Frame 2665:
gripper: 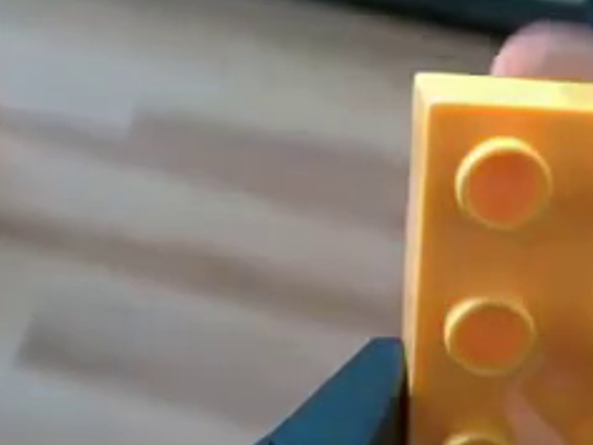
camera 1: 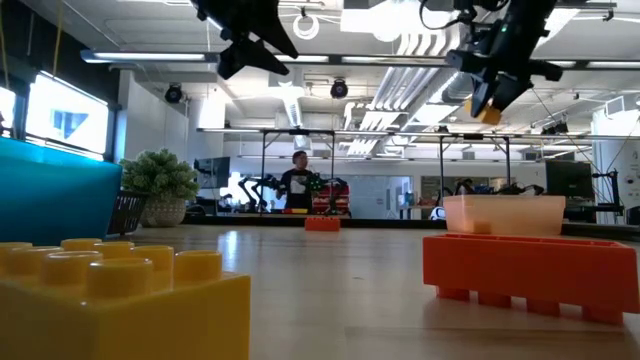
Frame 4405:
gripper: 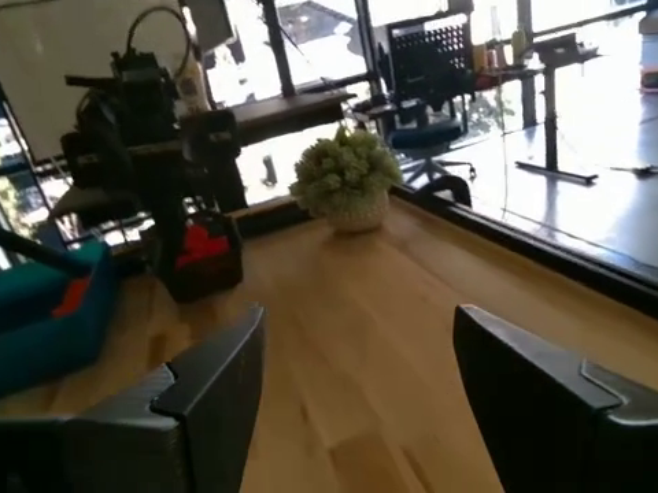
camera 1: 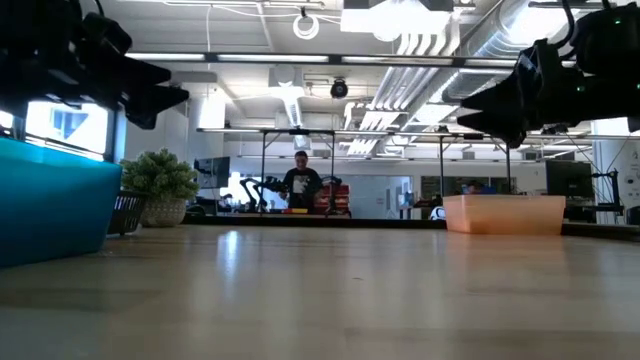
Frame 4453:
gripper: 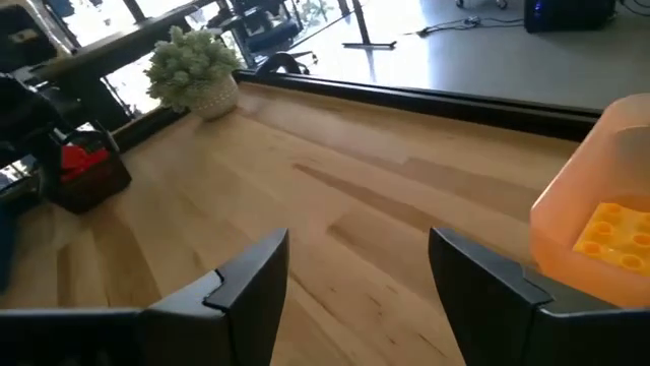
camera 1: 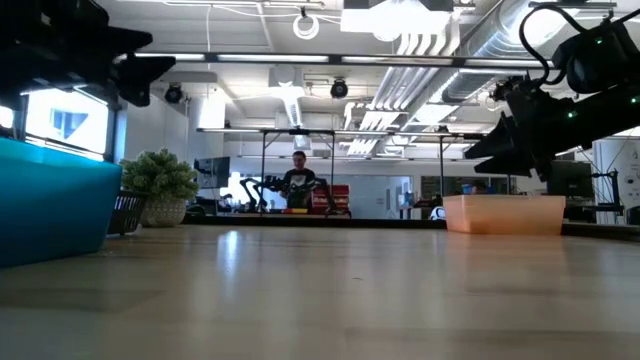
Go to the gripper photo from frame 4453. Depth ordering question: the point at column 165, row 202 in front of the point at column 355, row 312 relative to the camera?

no

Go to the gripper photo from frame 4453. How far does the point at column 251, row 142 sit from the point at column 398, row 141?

Looks like 8.6 inches.

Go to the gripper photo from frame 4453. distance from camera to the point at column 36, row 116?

I'd say 20.6 inches.

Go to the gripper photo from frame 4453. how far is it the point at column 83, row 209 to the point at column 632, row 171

It's about 23.5 inches.

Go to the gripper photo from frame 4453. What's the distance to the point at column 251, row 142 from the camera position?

18.4 inches.

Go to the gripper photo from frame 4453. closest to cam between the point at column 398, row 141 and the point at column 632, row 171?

Should be the point at column 632, row 171.

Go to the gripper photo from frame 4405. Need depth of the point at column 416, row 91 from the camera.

92.6 inches, roughly.

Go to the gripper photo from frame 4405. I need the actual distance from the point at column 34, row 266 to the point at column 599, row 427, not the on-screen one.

Just about 29.0 inches.

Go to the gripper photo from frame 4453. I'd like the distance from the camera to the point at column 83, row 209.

Depth: 18.4 inches.

